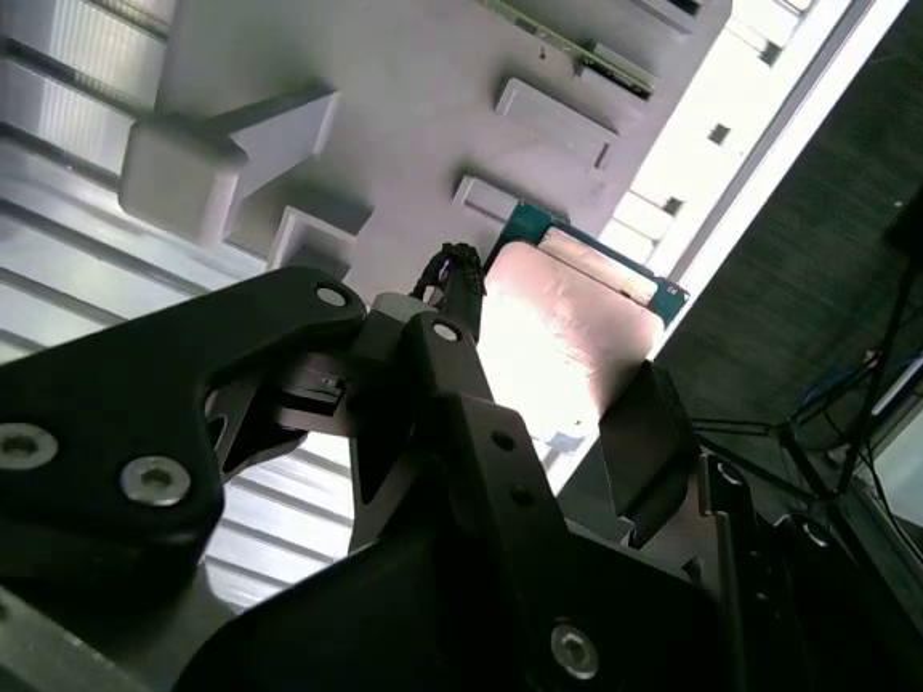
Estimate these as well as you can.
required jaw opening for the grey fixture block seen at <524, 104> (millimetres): 16
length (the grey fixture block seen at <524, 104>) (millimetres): 55
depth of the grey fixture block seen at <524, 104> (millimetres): 282
